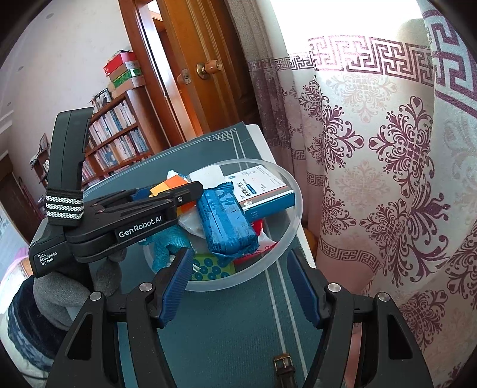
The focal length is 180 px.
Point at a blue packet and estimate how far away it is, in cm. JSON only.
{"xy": [227, 224], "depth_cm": 18.2}
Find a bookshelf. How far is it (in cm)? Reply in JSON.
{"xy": [116, 140], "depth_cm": 124.3}
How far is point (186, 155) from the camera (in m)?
0.48
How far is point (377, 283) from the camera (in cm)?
13.5
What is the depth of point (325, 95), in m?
0.20
